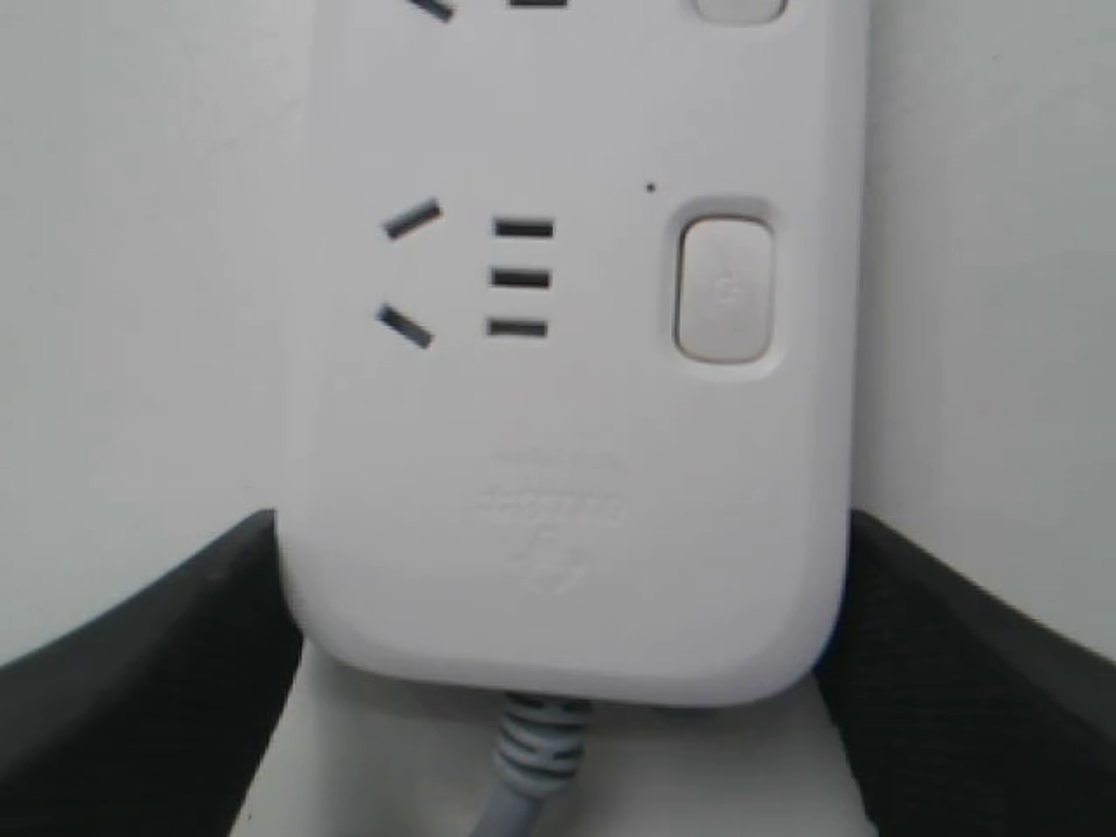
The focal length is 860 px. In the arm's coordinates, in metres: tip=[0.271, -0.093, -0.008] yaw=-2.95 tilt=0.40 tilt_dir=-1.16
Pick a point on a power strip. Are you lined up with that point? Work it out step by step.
Power strip: at (576, 335)
Going straight down, the gripper lands at: (566, 608)
Gap right in the picture ≈ 0.003 m
Gap up in the picture ≈ 0.036 m
Picture right, in the arm's axes = (cos(yaw), sin(yaw)) = (cos(-2.95), sin(-2.95)) = (-0.982, -0.190)
Picture up, in the arm's axes = (-sin(yaw), cos(yaw)) = (0.190, -0.982)
Move = gap right × picture right + gap up × picture up = 0.003 × (-0.982, -0.190) + 0.036 × (0.190, -0.982) = (0.004, -0.036) m
Goal = tip + move = (0.271, -0.093) + (0.004, -0.036) = (0.275, -0.129) m
Length of the move = √(0.004² + (-0.036)²) = 0.036 m
Lined up (within 0.02 m)? 0.036 ≥ 0.02, so no
